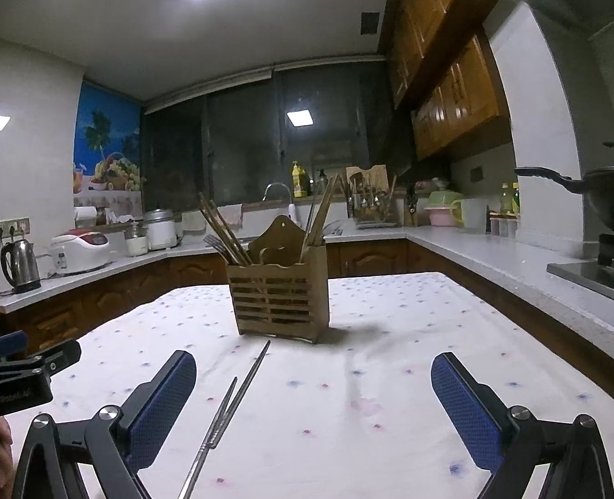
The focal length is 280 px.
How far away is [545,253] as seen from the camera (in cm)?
56.2

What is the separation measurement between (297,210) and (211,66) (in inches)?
57.46

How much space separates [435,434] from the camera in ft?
0.572

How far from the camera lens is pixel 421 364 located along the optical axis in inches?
11.31

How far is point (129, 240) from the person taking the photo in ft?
5.247

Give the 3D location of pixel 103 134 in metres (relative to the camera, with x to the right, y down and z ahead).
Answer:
(-1.647, -0.969, 1.720)

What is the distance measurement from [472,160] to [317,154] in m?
1.143

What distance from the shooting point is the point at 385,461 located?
6.26 inches

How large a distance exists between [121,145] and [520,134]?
8.825 feet

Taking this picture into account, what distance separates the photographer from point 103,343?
1.287 ft

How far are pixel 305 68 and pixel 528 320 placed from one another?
2.395 meters

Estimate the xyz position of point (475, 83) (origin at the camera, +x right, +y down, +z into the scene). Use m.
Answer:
(0.659, -0.678, 0.833)

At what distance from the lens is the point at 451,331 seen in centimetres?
35.4

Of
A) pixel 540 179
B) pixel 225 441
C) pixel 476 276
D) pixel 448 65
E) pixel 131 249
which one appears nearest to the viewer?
pixel 225 441

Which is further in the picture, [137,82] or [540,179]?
[137,82]

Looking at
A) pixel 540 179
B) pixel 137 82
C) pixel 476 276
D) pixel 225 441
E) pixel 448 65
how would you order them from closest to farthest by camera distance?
pixel 225 441 → pixel 476 276 → pixel 540 179 → pixel 448 65 → pixel 137 82

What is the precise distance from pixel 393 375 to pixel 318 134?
2102mm

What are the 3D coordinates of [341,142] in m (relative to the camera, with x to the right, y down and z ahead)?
(0.260, -0.832, 2.077)

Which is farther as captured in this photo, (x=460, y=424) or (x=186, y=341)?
(x=186, y=341)

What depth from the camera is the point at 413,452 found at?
6.41 inches

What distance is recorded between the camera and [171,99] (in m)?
2.169

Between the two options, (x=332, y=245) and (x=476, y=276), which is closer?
(x=476, y=276)

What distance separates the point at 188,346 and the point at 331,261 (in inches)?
44.32
